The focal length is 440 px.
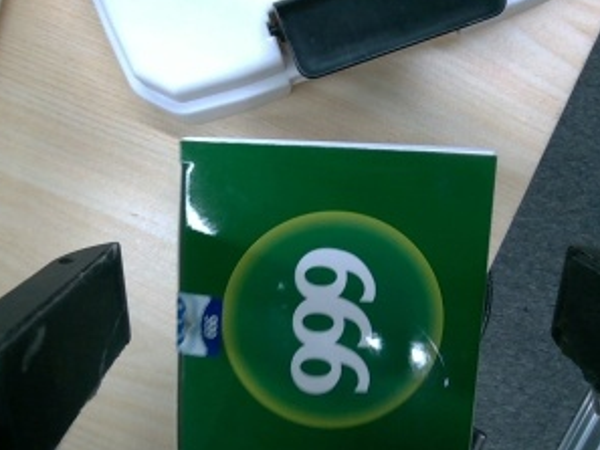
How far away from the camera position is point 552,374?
862mm

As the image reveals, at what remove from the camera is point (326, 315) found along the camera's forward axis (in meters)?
0.11

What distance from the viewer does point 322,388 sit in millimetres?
108

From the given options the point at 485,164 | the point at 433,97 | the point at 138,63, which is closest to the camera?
the point at 485,164

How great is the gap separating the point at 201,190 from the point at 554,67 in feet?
0.51

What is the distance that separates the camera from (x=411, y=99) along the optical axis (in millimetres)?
176

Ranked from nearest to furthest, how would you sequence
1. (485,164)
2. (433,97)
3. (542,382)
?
(485,164), (433,97), (542,382)

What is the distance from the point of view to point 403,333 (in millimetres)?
106

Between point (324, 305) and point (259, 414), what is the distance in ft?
0.11

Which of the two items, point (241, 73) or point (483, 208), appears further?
point (241, 73)

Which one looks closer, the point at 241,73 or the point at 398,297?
the point at 398,297

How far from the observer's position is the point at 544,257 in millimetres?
836

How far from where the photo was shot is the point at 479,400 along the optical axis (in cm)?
86.9

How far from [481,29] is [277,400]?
0.518ft

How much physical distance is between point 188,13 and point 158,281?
104 mm

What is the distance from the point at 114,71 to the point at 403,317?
14.7cm

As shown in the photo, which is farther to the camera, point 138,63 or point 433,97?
point 433,97

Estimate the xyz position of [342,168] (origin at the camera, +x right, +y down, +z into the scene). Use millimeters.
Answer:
(10, -13, 102)

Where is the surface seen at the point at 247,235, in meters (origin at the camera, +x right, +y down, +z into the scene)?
(-0.012, 0.002, 0.104)

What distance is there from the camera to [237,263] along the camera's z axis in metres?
0.10

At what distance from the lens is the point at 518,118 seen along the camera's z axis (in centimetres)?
17.6

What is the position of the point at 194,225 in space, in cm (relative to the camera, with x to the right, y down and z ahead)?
(-2.5, 0.0, 10.4)

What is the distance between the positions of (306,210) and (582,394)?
100.7 centimetres
